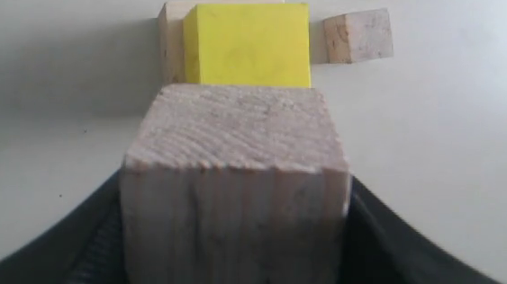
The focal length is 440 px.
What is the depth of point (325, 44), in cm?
39.1
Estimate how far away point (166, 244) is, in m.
0.089
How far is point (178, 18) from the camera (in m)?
0.281
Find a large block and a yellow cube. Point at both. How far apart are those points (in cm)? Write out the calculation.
Large block: at (234, 176), depth ≈ 8.4 cm
Yellow cube: at (237, 43), depth ≈ 22.9 cm
Gap across the image ≈ 3.9 cm
Depth gap = 22.9 − 8.4 = 14.5 cm
Total distance = √(gap across the image² + depth gap²) = √(3.9² + 14.5²) = 15.0 cm
